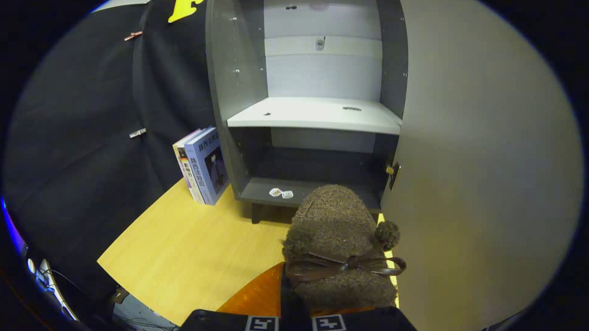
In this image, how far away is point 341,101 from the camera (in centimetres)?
52.8

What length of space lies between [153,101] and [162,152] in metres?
0.35

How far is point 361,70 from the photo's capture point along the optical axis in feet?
1.68

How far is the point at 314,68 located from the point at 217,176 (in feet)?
1.65

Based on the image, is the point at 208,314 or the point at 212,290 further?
the point at 212,290

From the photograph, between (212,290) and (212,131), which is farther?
(212,131)

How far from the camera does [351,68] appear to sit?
20.25 inches

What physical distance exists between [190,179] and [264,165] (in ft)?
0.80

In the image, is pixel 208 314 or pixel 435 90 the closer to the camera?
pixel 208 314

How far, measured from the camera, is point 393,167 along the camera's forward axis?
360 millimetres

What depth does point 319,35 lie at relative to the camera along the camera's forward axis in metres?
0.47

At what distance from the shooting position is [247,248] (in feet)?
1.49

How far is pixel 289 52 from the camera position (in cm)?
51.8

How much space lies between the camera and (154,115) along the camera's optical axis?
865 millimetres

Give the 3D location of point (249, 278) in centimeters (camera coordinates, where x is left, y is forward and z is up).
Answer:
(10.2, 37.2, -28.8)

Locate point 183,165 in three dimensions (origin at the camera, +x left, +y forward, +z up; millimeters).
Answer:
(338, 546, 5)

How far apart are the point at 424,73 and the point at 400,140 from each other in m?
0.15
